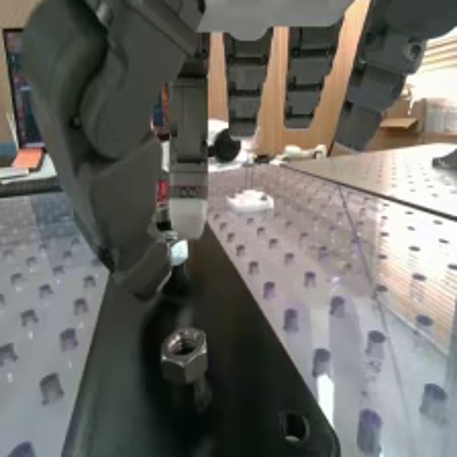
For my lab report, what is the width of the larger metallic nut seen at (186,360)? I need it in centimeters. 1.2
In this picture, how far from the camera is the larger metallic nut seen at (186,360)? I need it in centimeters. 7.5
